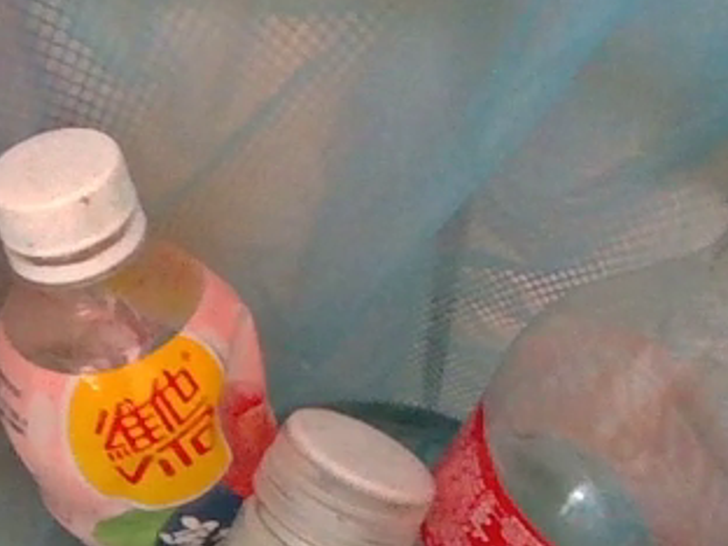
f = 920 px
Which is the far one, the surface at (500, 31) or the surface at (183, 201)?
the surface at (183, 201)

Compute the norm of the vector from the surface at (185, 190) to the surface at (82, 68). I need it in centimetres.
about 3.8cm

Tell me the distance between the surface at (257, 120) and the surface at (17, 390). I need it in centimetres.
about 7.8cm

